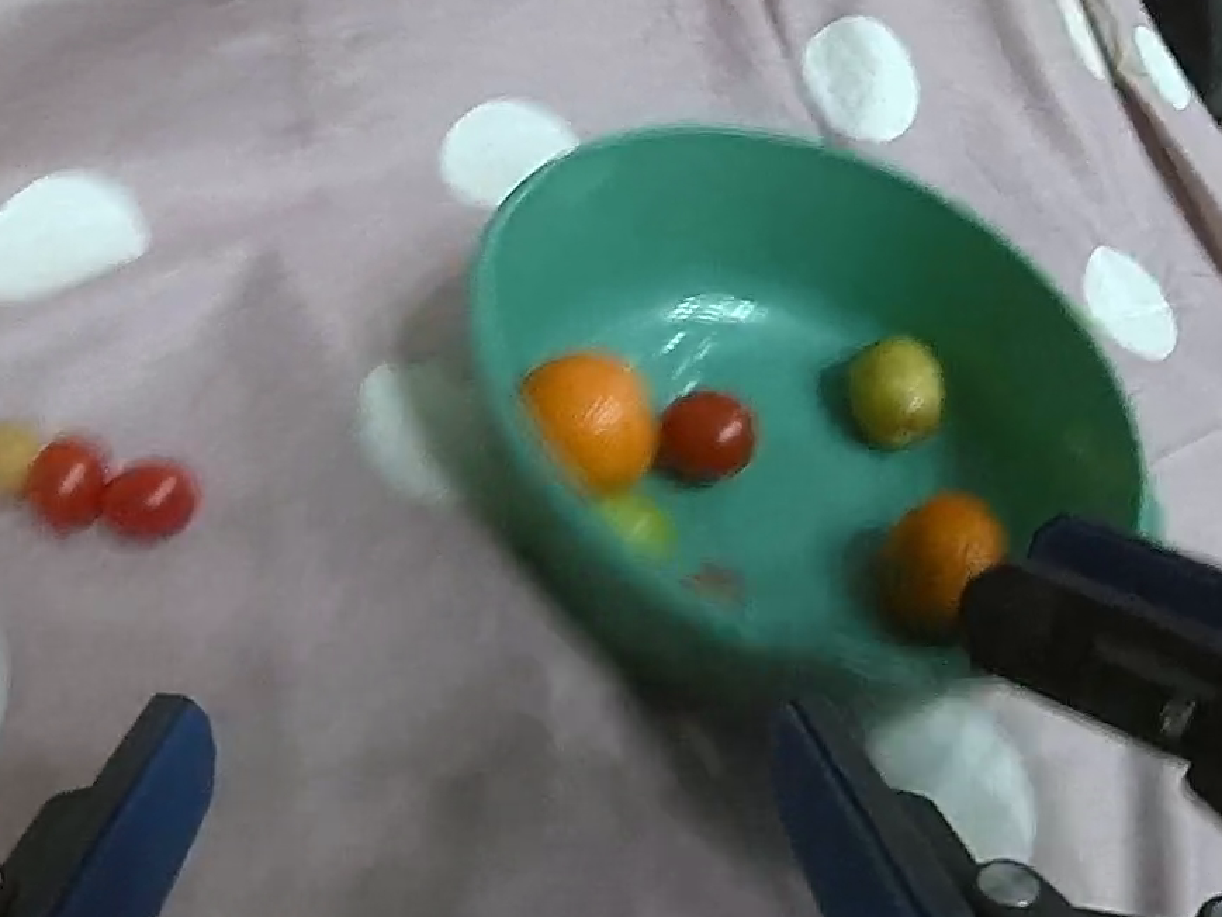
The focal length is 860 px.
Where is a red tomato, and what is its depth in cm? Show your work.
Location: (705, 429)
Endpoints: (708, 390), (708, 483)
Span in the image = 483 − 390 = 93 px
Real span ≈ 3.0 cm
Distance = focal length × real span / span in the image = 860 × 3.0 / 93 = 27.7 cm
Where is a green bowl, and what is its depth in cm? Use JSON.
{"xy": [744, 263], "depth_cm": 31.1}
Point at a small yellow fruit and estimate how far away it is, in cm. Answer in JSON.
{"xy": [900, 379], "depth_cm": 27.9}
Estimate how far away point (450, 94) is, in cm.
37.8
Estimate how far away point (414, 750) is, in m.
0.211
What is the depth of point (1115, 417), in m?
0.217
